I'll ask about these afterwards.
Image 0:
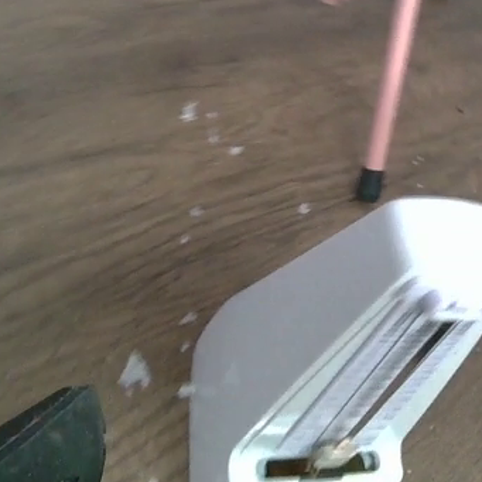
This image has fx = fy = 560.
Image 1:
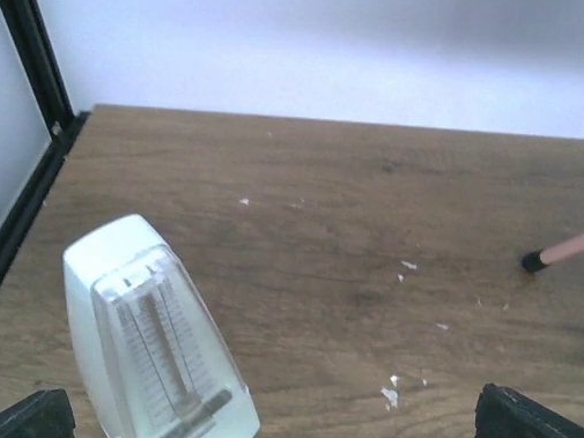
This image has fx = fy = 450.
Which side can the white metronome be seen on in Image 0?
right
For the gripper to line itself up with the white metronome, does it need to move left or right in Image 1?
left
